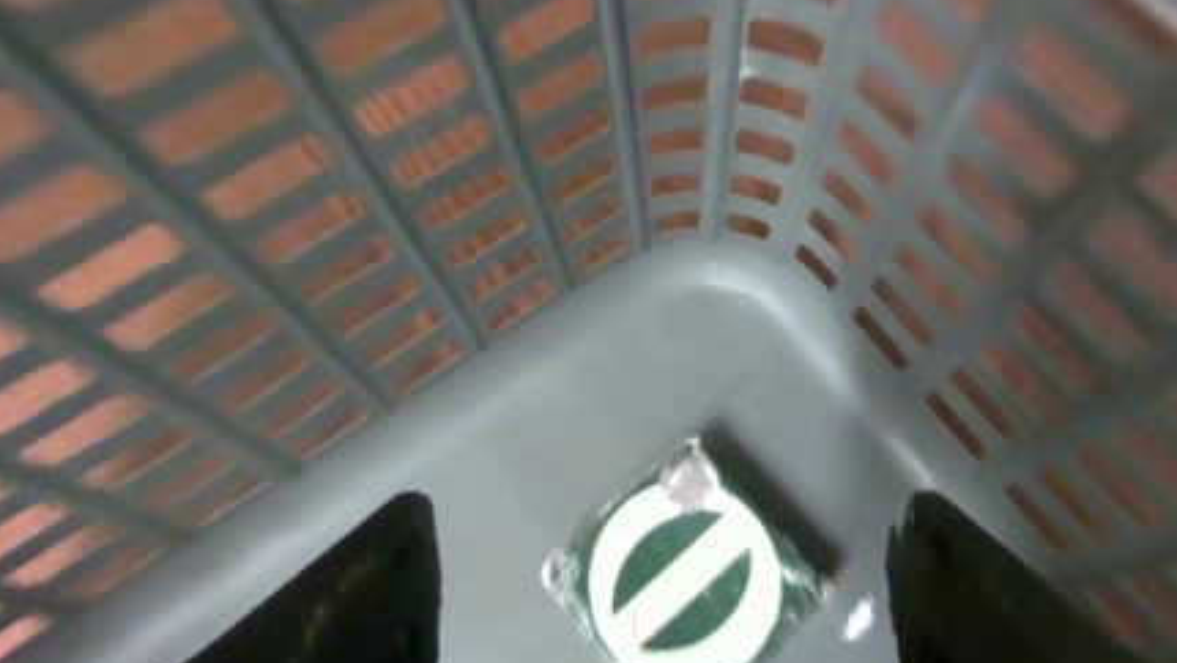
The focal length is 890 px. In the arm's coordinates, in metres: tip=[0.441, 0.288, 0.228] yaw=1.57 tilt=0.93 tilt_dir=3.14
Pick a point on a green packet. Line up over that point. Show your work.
Green packet: pixel (685, 584)
Where the gripper would land: (652, 635)
Offset right in the picture ~ 0.010 m
Offset up in the picture ~ 0.014 m
Picture right, in the arm's axes = (cos(yaw), sin(yaw)) = (cos(1.57), sin(1.57)) = (0.001, 1.000)
Picture up, in the arm's axes = (-sin(yaw), cos(yaw)) = (-1.000, 0.001)
Move = offset right * picture right + offset up * picture up = 0.010 * (0.001, 1.000) + 0.014 * (-1.000, 0.001) = (-0.014, 0.010) m
New position = tip + move = (0.441, 0.288) + (-0.014, 0.010) = (0.427, 0.298) m
Distance to move = sqrt((-0.014)**2 + 0.010**2) = 0.017 m
Lined up before moving (within 0.02 m)? 0.017 < 0.02, so yes
